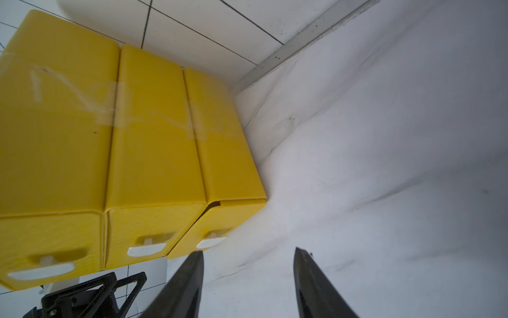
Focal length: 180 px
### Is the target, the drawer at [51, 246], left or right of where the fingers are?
Left.

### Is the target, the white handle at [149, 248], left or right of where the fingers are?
Left.

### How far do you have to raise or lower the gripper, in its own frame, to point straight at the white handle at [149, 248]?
Down: 79 mm.

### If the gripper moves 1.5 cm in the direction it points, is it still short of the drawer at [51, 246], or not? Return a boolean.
True

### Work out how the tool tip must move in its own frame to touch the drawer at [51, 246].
Left: 148 mm, down: 26 mm and forward: 28 mm.

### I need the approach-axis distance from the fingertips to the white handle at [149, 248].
68 mm.

